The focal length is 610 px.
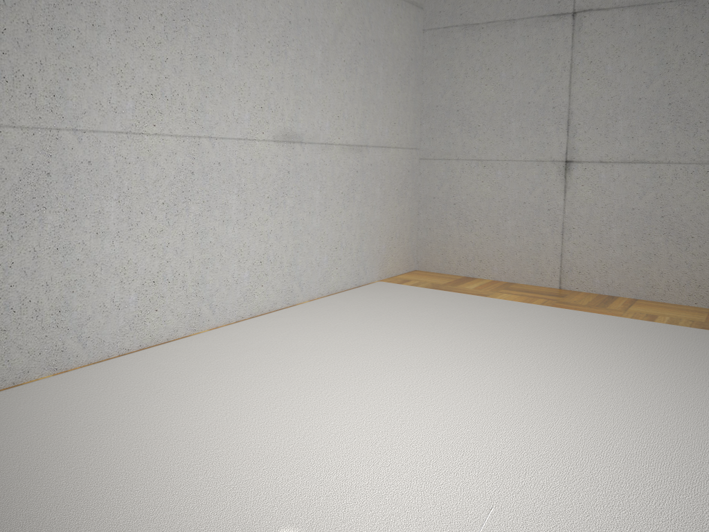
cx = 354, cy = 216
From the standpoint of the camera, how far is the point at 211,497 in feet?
6.34

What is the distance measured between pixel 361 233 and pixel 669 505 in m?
3.47

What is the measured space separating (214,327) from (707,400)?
271 cm

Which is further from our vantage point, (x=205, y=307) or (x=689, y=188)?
(x=689, y=188)

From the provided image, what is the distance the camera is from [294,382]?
9.62ft

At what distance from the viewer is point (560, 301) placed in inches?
188

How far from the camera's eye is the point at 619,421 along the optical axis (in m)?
2.56

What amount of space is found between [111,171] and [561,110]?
3.66m

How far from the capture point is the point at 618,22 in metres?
4.86

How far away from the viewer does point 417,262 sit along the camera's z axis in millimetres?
6022

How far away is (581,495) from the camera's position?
78.0 inches

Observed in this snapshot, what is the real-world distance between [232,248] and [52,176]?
1.27m

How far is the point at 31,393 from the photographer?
9.00ft

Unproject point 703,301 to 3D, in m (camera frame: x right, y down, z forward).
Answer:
(2.66, 0.64, 4.65)

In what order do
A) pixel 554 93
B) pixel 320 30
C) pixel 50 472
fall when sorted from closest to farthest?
1. pixel 50 472
2. pixel 320 30
3. pixel 554 93

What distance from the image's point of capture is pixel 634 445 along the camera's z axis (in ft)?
7.69

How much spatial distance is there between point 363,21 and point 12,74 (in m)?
2.92

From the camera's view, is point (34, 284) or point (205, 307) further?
point (205, 307)

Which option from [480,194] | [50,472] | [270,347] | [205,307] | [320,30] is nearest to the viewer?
[50,472]

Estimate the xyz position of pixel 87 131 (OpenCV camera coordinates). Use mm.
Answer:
(-1327, -426, 3044)

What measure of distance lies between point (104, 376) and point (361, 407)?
4.21ft

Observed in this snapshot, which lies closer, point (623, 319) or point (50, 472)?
point (50, 472)

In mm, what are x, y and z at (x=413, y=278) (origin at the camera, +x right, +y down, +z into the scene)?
(543, 560, 5614)
